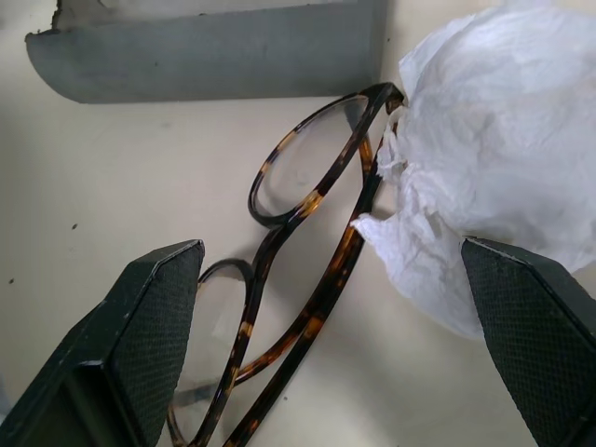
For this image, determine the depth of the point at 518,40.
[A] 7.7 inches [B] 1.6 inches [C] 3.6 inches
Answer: C
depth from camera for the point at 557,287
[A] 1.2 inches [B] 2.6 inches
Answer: B
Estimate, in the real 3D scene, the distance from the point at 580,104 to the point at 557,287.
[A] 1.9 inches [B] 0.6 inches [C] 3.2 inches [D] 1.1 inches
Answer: A
